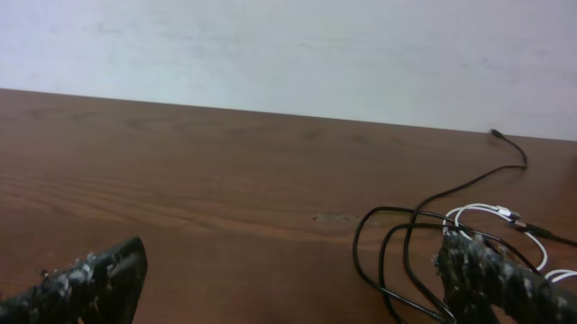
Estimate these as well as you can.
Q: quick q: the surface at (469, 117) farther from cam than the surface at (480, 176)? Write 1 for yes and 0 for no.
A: 1
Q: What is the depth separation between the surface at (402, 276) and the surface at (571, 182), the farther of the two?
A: 6.6 in.
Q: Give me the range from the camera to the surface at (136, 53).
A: 22.2 in.
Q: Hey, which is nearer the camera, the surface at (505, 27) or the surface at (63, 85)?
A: The surface at (505, 27).
